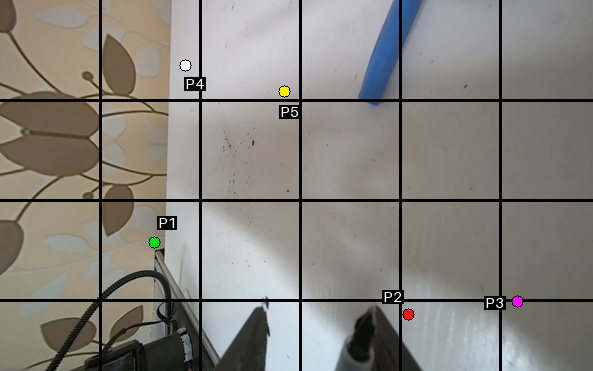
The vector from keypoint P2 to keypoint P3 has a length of 0.05 metres.
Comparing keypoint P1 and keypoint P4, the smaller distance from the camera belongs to keypoint P4.
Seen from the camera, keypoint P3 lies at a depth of 0.09 metres.
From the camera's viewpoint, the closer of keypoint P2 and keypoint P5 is keypoint P2.
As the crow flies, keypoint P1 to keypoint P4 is 0.43 metres.
